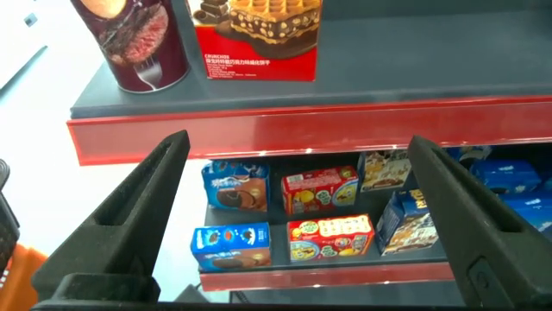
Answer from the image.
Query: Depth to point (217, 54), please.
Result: approx. 21.9 cm
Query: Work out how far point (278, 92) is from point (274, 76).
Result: approx. 1.6 cm
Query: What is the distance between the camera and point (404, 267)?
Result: approx. 50.7 cm
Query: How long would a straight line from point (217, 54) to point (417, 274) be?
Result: approx. 51.5 cm
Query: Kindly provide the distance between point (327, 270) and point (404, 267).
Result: approx. 14.0 cm
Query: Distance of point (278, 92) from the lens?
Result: approx. 22.4 cm
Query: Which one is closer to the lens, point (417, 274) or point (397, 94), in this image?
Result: point (397, 94)
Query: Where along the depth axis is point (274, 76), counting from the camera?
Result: approx. 23.1 cm
